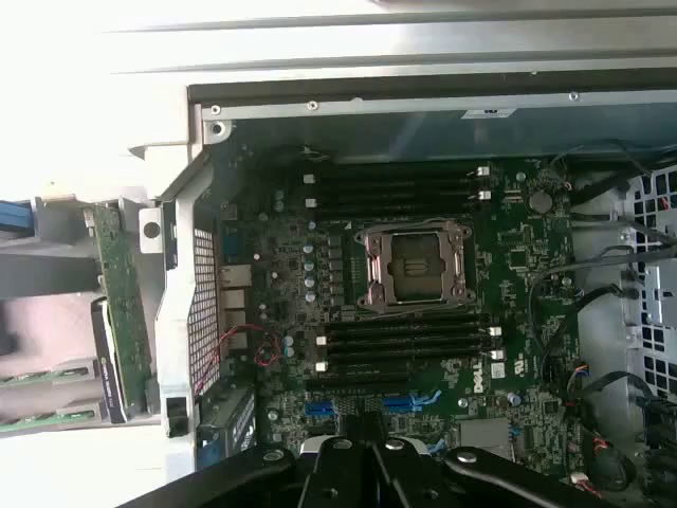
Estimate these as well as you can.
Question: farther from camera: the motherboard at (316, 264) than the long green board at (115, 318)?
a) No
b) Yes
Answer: b

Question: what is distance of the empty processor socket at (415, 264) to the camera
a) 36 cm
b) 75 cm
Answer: a

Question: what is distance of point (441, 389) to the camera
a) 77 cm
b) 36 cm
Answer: b

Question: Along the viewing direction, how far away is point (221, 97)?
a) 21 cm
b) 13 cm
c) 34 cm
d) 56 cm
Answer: a

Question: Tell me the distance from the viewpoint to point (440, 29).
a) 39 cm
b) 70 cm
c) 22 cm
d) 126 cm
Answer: a

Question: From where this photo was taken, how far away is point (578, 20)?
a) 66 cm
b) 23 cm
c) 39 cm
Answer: c

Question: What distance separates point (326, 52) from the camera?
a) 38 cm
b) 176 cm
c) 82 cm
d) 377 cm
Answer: a

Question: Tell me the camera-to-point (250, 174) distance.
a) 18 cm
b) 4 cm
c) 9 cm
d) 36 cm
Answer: d

